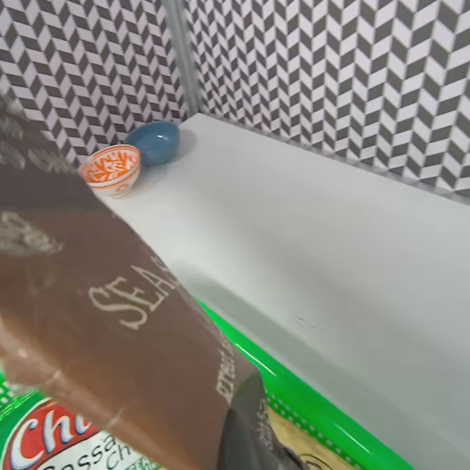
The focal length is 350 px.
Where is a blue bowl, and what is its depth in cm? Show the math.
Location: (154, 138)
Edge pixels: (141, 153), (176, 126)
Size in the image = √((176 - 141)² + (153 - 126)²) = 44 px
Actual size ≈ 8.9 cm
Depth = focal length · actual size / size in the image = 350 · 8.9 / 44 = 70.8 cm
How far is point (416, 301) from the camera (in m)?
0.399
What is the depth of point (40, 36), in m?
0.601
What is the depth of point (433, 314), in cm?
38.3
